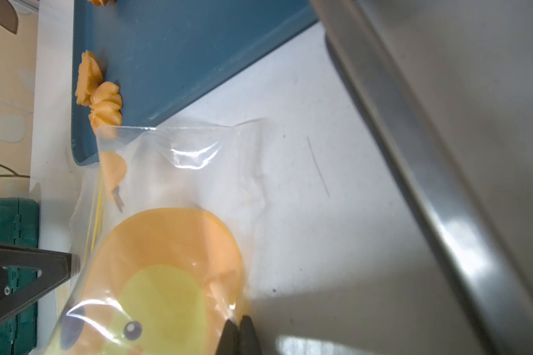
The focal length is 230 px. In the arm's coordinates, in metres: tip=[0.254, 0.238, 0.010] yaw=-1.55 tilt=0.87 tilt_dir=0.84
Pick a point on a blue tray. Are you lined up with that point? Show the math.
Blue tray: at (169, 48)
Going straight down, the gripper lands at: (243, 327)
Offset right in the image ≈ -0.051 m
Offset up in the image ≈ 0.139 m
Image right, in the arm's axes = (cos(yaw), sin(yaw)) = (cos(-1.55), sin(-1.55)) = (0.021, -1.000)
Image up, in the arm's axes = (-sin(yaw), cos(yaw)) = (1.000, 0.021)
Move = offset right · image right + offset up · image up = -0.051 · (0.021, -1.000) + 0.139 · (1.000, 0.021) = (0.138, 0.054) m
Goal = tip + move = (0.254, 0.238) + (0.138, 0.054) = (0.392, 0.292) m
Distance to move = √(0.138² + 0.054²) = 0.148 m
Lined up (within 0.02 m)? 0.148 ≥ 0.02, so no
